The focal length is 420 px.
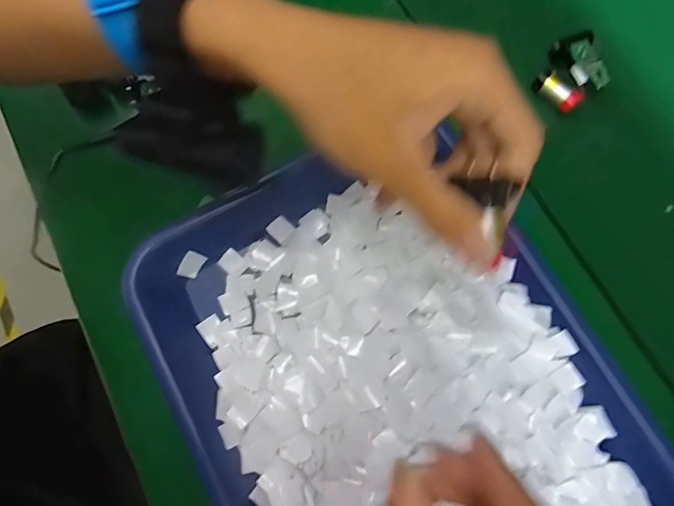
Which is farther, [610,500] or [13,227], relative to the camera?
[13,227]

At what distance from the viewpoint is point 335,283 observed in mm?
301

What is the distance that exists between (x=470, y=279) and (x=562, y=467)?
12.7 centimetres

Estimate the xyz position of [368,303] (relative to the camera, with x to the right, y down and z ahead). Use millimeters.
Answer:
(22, 35, 294)

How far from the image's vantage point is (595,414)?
10.45 inches

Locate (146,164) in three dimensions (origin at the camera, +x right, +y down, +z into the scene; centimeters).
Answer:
(-15.7, -7.3, 35.0)

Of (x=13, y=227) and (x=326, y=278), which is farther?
(x=13, y=227)

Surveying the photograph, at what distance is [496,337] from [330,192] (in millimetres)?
153

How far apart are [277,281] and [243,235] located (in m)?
0.042

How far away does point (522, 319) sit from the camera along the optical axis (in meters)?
0.276

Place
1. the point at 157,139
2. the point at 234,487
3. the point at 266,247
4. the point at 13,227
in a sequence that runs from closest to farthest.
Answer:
the point at 234,487 < the point at 266,247 < the point at 157,139 < the point at 13,227

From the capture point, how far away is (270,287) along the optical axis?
306 mm

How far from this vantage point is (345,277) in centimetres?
30.1

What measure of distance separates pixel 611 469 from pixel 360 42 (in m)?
0.290

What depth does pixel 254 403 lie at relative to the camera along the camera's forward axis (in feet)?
0.922

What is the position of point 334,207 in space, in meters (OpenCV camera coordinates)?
(-0.002, -0.034, 0.318)

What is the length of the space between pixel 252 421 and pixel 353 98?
211 mm

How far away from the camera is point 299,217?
0.316 metres

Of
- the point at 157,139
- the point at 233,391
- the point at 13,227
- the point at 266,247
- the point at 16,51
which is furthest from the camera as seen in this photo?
the point at 13,227

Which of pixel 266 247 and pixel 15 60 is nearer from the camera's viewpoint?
pixel 15 60

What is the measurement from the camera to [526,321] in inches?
10.87

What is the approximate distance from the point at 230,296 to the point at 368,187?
0.427ft

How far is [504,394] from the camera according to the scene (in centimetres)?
26.2
